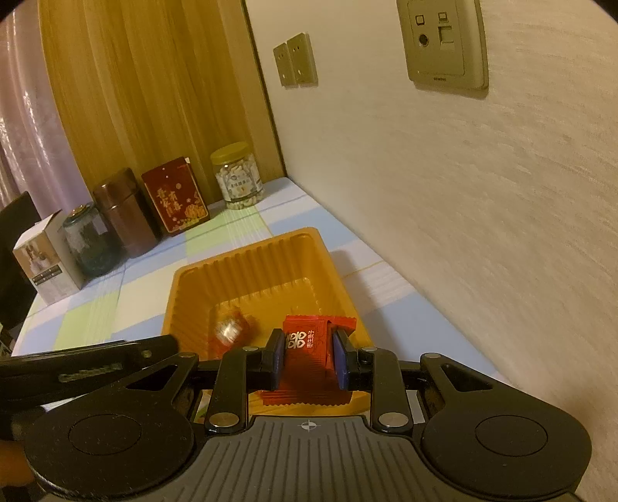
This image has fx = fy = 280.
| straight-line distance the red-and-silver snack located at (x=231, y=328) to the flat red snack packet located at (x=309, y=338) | 22.0 centimeters |
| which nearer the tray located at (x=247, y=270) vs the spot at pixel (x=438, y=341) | The spot at pixel (x=438, y=341) |
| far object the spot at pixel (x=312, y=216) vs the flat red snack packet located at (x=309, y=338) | The spot at pixel (x=312, y=216) |
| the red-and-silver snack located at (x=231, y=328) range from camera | 33.5 centimeters |
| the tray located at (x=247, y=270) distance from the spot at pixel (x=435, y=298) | 25.0 centimeters |
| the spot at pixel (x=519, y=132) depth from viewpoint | 13.7 centimeters |
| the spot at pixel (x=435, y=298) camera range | 32.1 centimeters |
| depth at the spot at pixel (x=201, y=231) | 60.5 centimeters |
